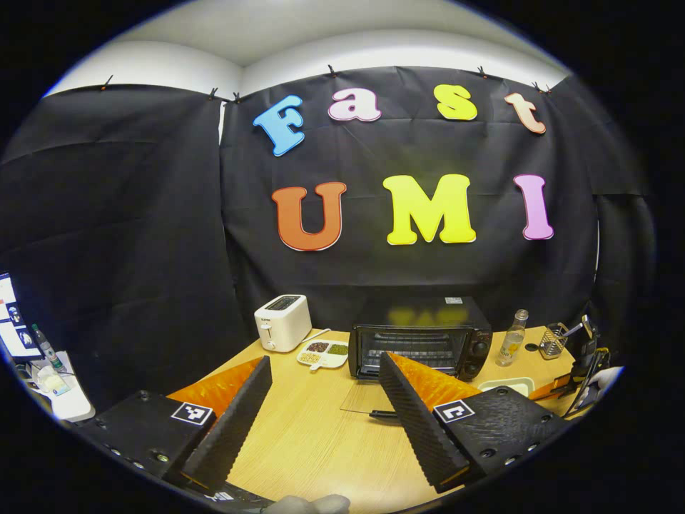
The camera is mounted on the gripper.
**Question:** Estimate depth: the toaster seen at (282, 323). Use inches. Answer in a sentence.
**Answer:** The estimated depth of the toaster seen at (282, 323) from the camera is 24.1 inches.

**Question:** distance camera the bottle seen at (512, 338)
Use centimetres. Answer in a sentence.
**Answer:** The bottle seen at (512, 338) has a depth from the camera of 41.6 centimetres.

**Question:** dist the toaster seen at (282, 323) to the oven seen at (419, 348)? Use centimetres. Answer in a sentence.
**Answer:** Measured point to point, the toaster seen at (282, 323) and the oven seen at (419, 348) are 38.9 centimetres apart.

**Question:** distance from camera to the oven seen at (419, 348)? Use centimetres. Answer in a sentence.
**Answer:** The distance between the lens and the oven seen at (419, 348) is 54.1 centimetres.

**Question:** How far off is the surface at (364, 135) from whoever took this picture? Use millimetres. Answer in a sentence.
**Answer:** The estimated depth of the surface at (364, 135) from the camera is 794 millimetres.

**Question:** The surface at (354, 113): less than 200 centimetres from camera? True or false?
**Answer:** true

